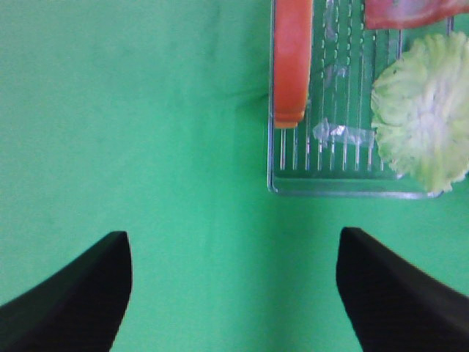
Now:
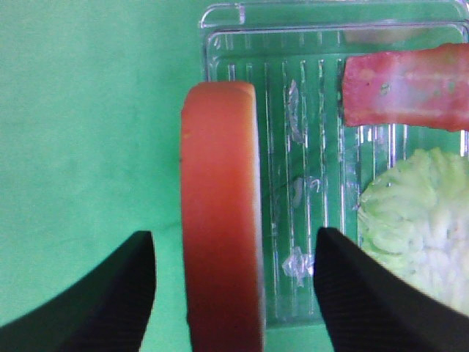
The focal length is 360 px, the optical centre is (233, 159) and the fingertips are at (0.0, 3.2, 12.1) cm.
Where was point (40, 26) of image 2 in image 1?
out of view
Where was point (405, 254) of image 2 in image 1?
[404, 125]
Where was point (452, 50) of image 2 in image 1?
out of view
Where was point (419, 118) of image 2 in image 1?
[419, 20]
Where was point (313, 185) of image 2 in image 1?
[340, 72]
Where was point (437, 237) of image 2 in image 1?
[427, 102]
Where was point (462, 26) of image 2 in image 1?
out of view
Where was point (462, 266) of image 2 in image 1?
[441, 114]
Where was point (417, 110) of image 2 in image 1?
[417, 15]
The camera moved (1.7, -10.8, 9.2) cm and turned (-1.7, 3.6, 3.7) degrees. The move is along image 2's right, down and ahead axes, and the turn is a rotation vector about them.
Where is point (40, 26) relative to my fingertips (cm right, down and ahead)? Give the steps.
In image 1: out of view, so can't triangulate
Depth by eye ≈ 20.7 cm
Right of the camera ≈ -10.9 cm
Down from the camera ≈ -7.6 cm
Offset = (right, down, depth) − fingertips = (-10.9, -7.6, 20.7) − (0.0, 3.2, 12.1) = (-10.9, -10.8, 8.6) cm
Would closing now pinch that exact spot? no
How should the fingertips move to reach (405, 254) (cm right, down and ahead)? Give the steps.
In image 1: (404, 125)
Lens distortion: small
With the camera's turn undone = (404, 125) rotated by (1.7, -3.6, -3.7) degrees = (375, 105)
Parallax in y = 105 − 254 = -149 px
Pixels from centre = 105 − 159 = -54 px
Depth = (focal length × move down − pixels from centre × move ahead) ÷ parallax = (360 × (-10.8) − (-54) × 9.2) ÷ (-149) = (-3888 − (-496.8)) ÷ (-149) = -3391.2 ÷ (-149) = 22.8 cm
Right of the camera = (x − centre x) × depth ÷ focal length = (405 − 233) × 22.8 ÷ 360 = 10.9 cm
Down from the camera = (y − centre y) × depth ÷ focal length = (254 − 159) × 22.8 ÷ 360 = 6.0 cm
Offset = (right, down, depth) − fingertips = (10.9, 6.0, 22.8) − (0.0, 3.2, 12.1) = (10.9, 2.8, 10.7) cm
Would closing now pinch that exact spot? no
